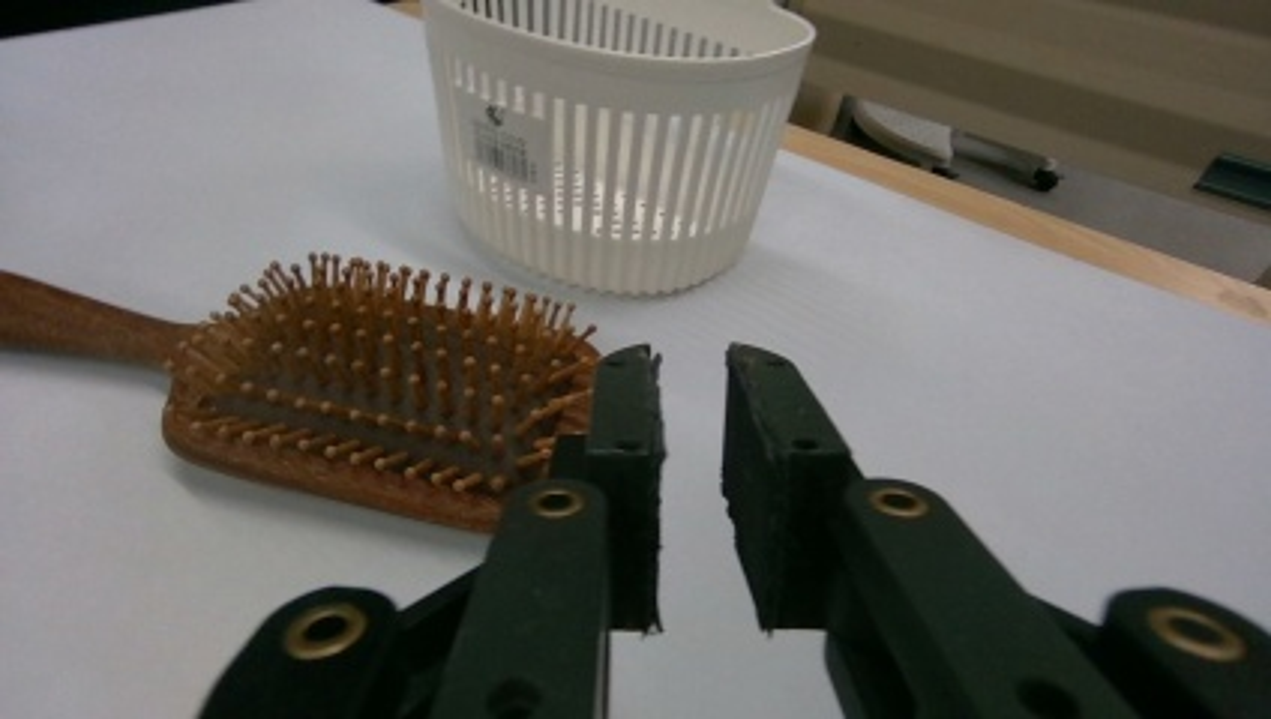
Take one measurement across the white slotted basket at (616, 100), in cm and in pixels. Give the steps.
Real span ≈ 13.5 cm
Edge pixels: (445, 146), (777, 146)
Span in pixels = 777 - 445 = 332 px
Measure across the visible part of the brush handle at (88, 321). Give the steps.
Real span ≈ 1.9 cm
Edge pixels: (79, 355), (95, 301)
Span in pixels = √((95 - 79)² + (355 - 301)²) = 56 px
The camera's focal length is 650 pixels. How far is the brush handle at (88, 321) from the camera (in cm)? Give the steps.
Depth = focal length · real span / span in pixels = 650 · 1.9 / 56 = 22.1 cm
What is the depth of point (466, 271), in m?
0.279
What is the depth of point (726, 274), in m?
0.299
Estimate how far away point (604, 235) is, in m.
0.250
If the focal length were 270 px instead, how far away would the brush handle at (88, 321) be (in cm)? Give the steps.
Depth = focal length · real span / span in pixels = 270 · 1.9 / 56 = 9.2 cm
